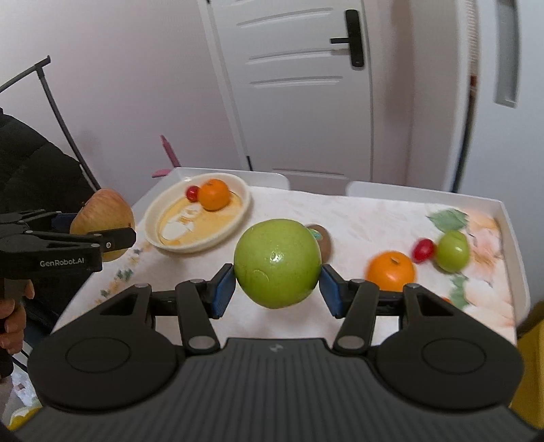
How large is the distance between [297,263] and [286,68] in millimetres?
1233

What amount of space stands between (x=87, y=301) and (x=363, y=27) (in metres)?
1.285

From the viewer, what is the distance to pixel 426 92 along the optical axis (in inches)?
22.16

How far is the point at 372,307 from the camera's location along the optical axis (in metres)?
0.074

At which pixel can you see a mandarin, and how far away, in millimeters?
[214,195], 426 millimeters

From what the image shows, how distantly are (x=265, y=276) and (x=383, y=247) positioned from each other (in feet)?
0.853

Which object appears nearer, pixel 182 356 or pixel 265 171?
pixel 182 356

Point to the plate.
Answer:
(154,234)

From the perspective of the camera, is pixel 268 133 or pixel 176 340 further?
pixel 268 133

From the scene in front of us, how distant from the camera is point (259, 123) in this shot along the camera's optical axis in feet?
4.577

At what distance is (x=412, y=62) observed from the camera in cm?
84.5

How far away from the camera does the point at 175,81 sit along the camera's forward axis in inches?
39.99

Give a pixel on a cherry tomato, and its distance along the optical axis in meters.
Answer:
(193, 192), 0.467 meters

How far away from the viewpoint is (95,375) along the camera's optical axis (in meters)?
0.036

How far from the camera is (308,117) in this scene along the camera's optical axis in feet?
4.123

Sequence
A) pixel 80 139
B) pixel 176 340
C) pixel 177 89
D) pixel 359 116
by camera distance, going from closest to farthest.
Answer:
pixel 176 340 < pixel 80 139 < pixel 177 89 < pixel 359 116

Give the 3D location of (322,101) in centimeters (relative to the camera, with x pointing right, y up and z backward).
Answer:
(23.4, 53.5, -116.3)

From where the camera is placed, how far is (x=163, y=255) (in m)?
0.387

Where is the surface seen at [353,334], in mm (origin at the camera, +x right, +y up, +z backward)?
(21, -34, -61)

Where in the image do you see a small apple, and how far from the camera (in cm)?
[451,251], 25.0 cm

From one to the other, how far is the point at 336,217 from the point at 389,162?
3.348ft

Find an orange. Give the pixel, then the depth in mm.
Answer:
(390,270), 246 mm
